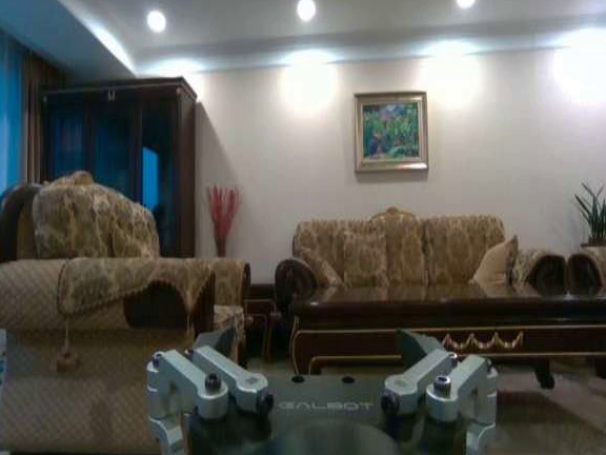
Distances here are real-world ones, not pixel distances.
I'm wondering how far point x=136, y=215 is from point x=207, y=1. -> 1.92 m.
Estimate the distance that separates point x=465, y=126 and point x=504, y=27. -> 0.92 m.
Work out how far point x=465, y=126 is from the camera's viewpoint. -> 3.67 m.
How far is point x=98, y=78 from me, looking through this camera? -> 3.93 m.
